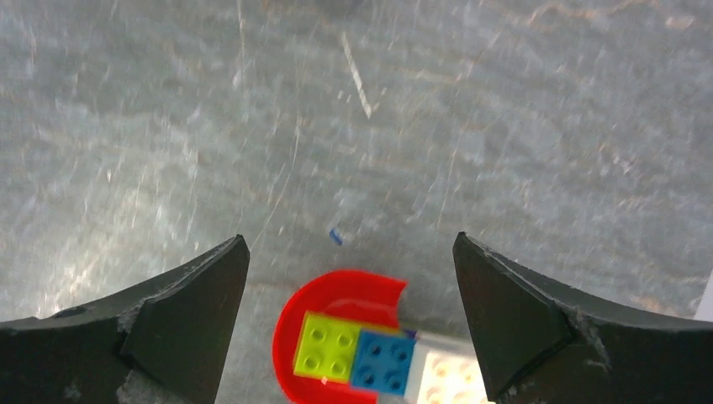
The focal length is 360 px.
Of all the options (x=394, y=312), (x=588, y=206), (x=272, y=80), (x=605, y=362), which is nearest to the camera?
(x=605, y=362)

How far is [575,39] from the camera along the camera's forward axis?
33.3 centimetres

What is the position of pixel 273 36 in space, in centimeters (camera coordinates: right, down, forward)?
(-6.1, -12.6, 27.3)

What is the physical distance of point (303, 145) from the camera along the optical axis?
10.60 inches

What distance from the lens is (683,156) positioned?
347 millimetres

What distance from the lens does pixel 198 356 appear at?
10.0 cm

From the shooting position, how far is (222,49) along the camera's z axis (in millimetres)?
264

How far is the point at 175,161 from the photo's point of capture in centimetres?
25.0

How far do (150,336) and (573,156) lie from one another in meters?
0.345

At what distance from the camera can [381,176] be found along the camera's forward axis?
0.279 meters

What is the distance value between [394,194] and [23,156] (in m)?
0.249

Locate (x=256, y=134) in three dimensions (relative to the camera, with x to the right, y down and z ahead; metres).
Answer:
(-0.071, -0.050, 0.263)

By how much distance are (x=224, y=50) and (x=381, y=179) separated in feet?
0.490

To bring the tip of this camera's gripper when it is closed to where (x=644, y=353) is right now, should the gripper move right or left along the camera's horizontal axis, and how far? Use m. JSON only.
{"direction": "right", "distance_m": 0.043}

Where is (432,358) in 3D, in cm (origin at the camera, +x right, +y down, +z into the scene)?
(4.2, 8.5, 19.7)

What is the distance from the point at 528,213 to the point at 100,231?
12.55 inches

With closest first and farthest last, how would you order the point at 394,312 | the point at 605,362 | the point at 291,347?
the point at 605,362
the point at 291,347
the point at 394,312

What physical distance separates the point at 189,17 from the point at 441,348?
0.925 ft

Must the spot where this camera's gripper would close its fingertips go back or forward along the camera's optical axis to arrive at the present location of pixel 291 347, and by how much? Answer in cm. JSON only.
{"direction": "forward", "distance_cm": 7.8}

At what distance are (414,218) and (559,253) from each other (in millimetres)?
133

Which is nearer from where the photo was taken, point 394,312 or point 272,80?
point 394,312

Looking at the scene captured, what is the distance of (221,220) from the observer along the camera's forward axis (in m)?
0.252

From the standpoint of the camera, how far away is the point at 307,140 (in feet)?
0.886

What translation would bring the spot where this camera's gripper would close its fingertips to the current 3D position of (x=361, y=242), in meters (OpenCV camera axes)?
(0.006, 0.013, 0.121)

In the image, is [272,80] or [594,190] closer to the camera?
[272,80]

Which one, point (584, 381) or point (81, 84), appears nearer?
point (584, 381)

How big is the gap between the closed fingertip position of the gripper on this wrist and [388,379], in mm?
101
